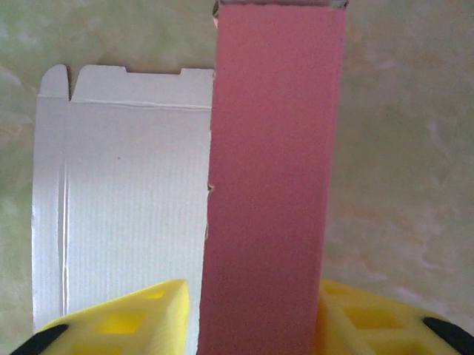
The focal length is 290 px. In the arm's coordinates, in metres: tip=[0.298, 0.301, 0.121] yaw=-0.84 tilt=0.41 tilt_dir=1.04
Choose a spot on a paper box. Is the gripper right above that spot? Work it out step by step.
Paper box: pixel (122, 148)
Going straight down, the gripper lands at: (244, 290)
Gap right in the picture ≈ -0.099 m
Gap up in the picture ≈ 0.055 m
Picture right, in the arm's axes = (cos(yaw), sin(yaw)) = (cos(-0.84), sin(-0.84)) = (0.667, -0.745)
Picture up, in the arm's axes = (-sin(yaw), cos(yaw)) = (0.745, 0.667)
Move = gap right × picture right + gap up × picture up = -0.099 × (0.667, -0.745) + 0.055 × (0.745, 0.667) = (-0.025, 0.110) m
New position = tip + move = (0.298, 0.301) + (-0.025, 0.110) = (0.273, 0.411) m
Length of the move = √((-0.025)² + 0.110²) = 0.113 m
Lined up (within 0.02 m)? 0.113 ≥ 0.02, so no
